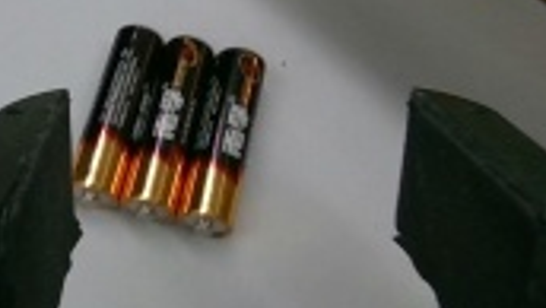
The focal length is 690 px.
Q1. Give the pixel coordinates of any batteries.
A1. (x=173, y=128)

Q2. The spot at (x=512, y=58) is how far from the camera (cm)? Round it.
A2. 21

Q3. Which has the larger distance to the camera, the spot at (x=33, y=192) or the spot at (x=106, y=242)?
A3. spot at (x=106, y=242)

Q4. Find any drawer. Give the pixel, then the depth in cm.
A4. No drawer in this image

